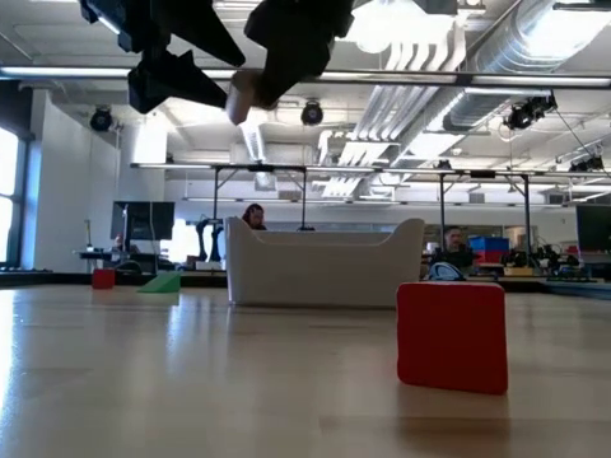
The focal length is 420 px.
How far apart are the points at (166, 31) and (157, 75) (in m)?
0.038
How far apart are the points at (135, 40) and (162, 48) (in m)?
0.024
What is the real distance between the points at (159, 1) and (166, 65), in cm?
8.3
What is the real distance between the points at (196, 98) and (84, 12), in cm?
11.9
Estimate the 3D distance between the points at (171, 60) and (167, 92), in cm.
3.4
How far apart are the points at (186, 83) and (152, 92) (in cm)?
3.6
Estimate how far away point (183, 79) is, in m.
0.380
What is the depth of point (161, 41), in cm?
36.9
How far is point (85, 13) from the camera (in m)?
0.363
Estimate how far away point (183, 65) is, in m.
0.389
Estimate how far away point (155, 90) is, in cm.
38.5
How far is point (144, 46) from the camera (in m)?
0.366
